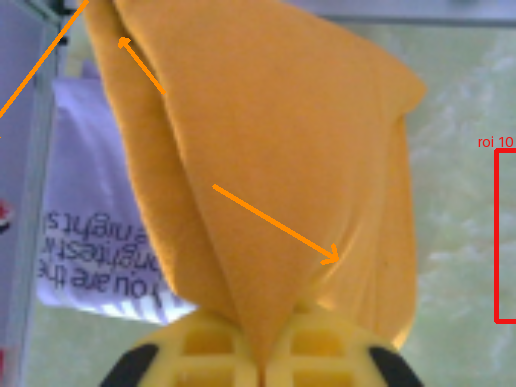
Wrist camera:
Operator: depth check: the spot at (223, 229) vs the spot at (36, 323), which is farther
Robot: the spot at (36, 323)
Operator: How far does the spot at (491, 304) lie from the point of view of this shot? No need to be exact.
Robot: 24 cm
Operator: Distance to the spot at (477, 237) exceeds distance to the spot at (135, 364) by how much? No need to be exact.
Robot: 19 cm
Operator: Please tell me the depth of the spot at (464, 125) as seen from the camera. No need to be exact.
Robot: 25 cm
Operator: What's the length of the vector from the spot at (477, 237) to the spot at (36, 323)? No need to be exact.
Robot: 39 cm
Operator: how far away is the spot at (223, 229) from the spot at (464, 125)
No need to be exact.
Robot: 26 cm
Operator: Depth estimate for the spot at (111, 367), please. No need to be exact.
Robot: 28 cm
